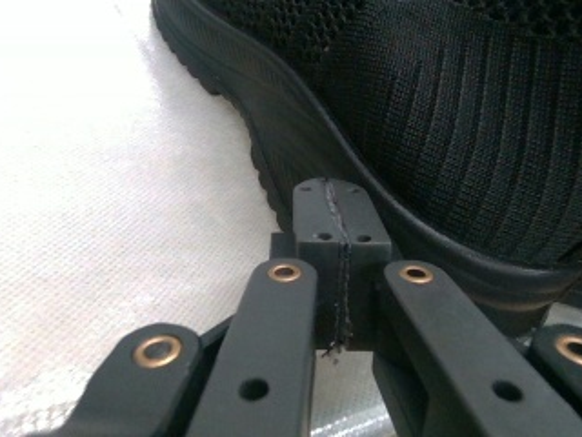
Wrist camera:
(1) what is distance of the surface at 60,403 to the camera
Measure in metres. No need to be exact. Digits only.
Solution: 0.13
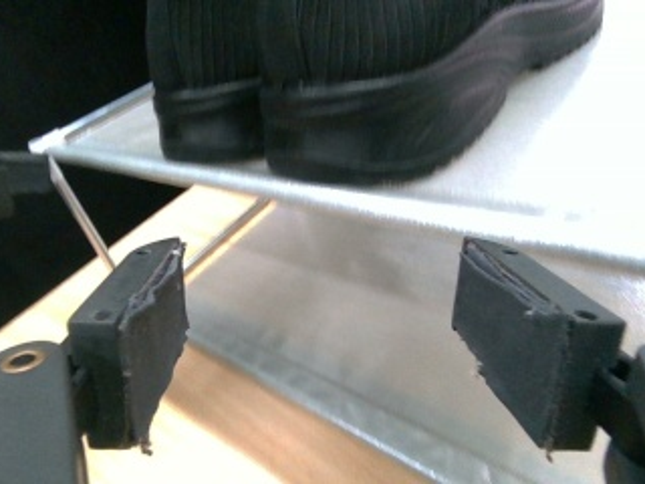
(2) what is distance of the surface at 35,113 to the camera
Measure in metres. No need to be exact. Digits only.
Solution: 1.09
